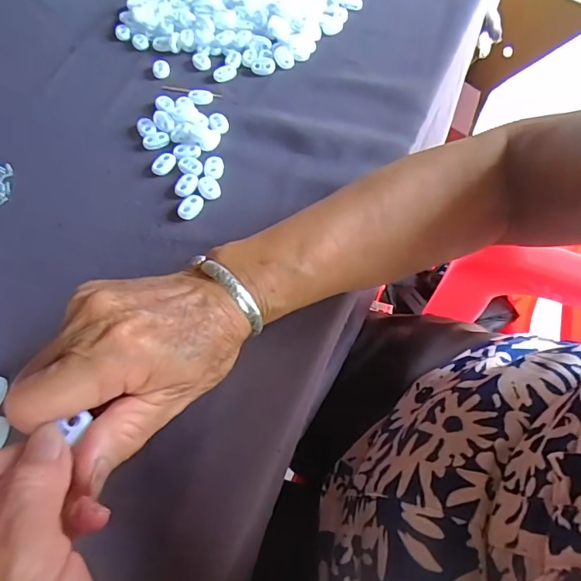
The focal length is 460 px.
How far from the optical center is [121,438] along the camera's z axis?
186 millimetres

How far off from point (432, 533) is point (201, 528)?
0.119m

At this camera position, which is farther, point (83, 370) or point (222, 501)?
point (222, 501)

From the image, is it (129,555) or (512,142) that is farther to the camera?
(512,142)

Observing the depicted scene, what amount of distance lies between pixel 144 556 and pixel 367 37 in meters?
0.487

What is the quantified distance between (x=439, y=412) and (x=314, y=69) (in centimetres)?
33.6

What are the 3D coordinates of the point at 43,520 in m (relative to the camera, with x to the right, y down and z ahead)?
(-0.078, 0.073, 0.145)

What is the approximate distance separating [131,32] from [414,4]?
29.8 cm

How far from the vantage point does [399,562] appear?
22.7 cm

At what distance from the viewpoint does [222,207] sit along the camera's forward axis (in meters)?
0.356

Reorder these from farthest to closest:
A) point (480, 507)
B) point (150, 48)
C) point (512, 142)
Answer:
point (150, 48), point (512, 142), point (480, 507)

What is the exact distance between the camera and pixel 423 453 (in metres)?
0.252

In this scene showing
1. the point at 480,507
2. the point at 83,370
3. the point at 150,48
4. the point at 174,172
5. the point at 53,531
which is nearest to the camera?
the point at 53,531

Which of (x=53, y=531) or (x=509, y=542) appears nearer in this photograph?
(x=53, y=531)

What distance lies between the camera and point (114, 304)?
20.1 cm

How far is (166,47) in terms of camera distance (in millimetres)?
461

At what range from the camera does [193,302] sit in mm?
230

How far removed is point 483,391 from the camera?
0.271 meters

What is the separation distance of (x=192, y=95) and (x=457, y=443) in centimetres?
36.1

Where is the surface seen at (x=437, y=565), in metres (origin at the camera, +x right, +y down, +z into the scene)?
(0.069, 0.128, 0.215)

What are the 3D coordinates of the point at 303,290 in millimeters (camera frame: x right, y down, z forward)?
(7, 0, 263)

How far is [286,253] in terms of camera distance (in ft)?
0.854

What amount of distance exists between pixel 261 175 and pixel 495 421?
0.800 feet
